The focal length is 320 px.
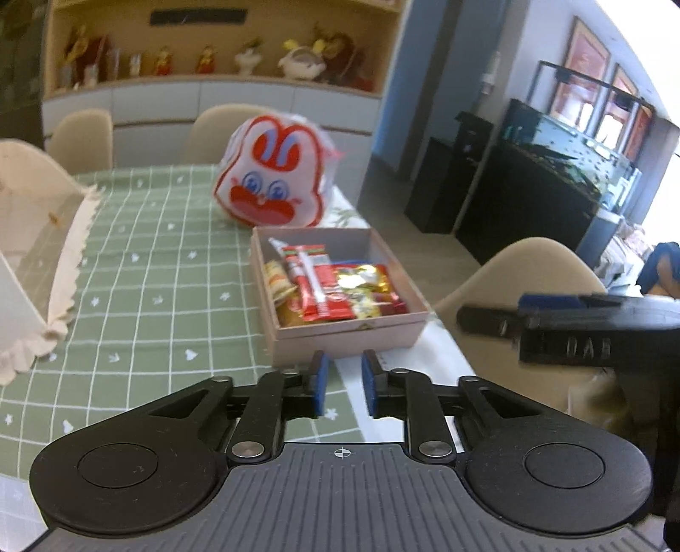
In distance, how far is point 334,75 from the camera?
1.371 meters

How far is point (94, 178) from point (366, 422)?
77.1 centimetres

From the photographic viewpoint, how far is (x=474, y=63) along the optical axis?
2.167m

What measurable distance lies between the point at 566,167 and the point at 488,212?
2.402 feet

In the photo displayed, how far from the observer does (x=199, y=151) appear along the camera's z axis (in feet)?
3.208

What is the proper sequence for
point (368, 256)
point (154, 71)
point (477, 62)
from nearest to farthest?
point (368, 256)
point (154, 71)
point (477, 62)

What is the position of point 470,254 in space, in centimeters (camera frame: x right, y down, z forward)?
(102.8, -20.2, 238.6)

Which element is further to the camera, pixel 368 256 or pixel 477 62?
pixel 477 62

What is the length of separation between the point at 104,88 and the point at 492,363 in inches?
70.35

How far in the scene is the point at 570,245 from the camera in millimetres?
1555

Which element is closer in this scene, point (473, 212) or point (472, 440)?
point (472, 440)

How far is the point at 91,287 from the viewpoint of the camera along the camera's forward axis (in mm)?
369

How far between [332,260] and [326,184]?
133 mm

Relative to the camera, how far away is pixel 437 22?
89.95 inches

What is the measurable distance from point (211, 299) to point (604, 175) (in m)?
2.146

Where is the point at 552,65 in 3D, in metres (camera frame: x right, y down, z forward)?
(1.571, -1.599, 1.554)

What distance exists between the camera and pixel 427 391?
0.088 m

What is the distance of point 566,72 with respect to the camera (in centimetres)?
150.5

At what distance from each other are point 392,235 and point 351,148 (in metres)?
0.951

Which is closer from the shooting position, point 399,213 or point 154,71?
point 154,71

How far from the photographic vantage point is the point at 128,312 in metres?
0.359

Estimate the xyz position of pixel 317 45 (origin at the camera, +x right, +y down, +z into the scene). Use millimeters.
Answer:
(-119, -1148, 1242)

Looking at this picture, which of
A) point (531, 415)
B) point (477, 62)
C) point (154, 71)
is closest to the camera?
point (531, 415)
